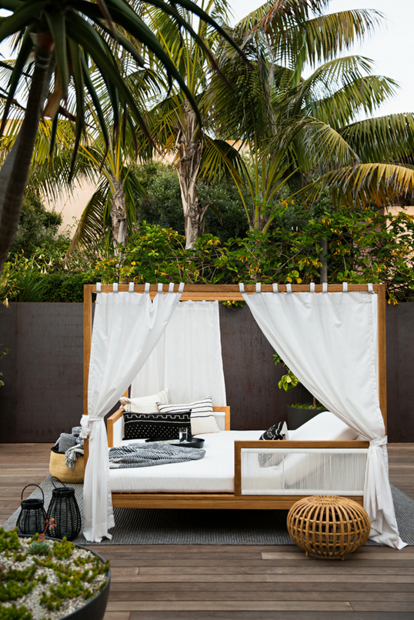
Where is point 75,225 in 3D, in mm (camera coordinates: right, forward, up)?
(-2864, 11602, 1845)

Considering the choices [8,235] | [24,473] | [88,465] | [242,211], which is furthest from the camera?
[242,211]

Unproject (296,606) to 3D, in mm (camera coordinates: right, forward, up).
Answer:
(451, 2689, -1493)

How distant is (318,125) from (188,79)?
1.63 m

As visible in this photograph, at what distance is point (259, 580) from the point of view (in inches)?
117

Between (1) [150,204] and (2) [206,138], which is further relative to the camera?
(1) [150,204]

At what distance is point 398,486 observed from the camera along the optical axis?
4.79 meters

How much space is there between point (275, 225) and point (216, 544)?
7.34m

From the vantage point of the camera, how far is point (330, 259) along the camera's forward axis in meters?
6.96

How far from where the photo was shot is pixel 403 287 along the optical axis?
6.83 m

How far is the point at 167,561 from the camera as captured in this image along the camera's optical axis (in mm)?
3236

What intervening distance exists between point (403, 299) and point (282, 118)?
9.14 feet

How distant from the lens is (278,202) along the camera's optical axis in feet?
32.0

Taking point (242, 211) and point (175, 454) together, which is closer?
point (175, 454)

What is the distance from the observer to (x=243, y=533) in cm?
373

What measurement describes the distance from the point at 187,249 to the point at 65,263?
4.01 meters

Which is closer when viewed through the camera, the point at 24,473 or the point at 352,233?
the point at 24,473

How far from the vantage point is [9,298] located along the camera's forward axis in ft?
23.1

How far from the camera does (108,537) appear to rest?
141 inches

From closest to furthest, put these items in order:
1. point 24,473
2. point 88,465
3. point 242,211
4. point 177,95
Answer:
point 88,465 → point 24,473 → point 177,95 → point 242,211

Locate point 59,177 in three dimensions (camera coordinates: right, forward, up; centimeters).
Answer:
(-228, 826, 205)

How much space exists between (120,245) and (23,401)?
2324mm

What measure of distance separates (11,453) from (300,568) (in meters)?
4.06
